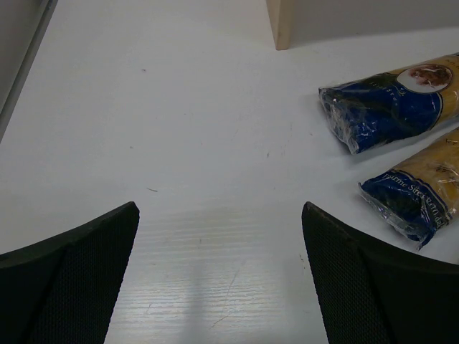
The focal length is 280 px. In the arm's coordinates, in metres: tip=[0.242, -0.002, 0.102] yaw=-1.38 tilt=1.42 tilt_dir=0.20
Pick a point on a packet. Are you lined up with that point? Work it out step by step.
Packet: pixel (376, 110)
Where the gripper would land, going straight down: (229, 255)
Offset right in the image ≈ 0.130 m
Offset up in the image ≈ 0.111 m
Image right, in the arm's axes = (cos(yaw), sin(yaw)) = (cos(-1.38), sin(-1.38)) = (0.190, -0.982)
Image up, in the arm's axes = (-sin(yaw), cos(yaw)) = (0.982, 0.190)
Move = offset right · image right + offset up · image up = 0.130 · (0.190, -0.982) + 0.111 · (0.982, 0.190) = (0.134, -0.107) m
Target = tip + move = (0.242, -0.002) + (0.134, -0.107) = (0.376, -0.109) m
Length of the move = √(0.134² + (-0.107)²) = 0.171 m
Lined up (within 0.02 m)? 0.171 ≥ 0.02, so no
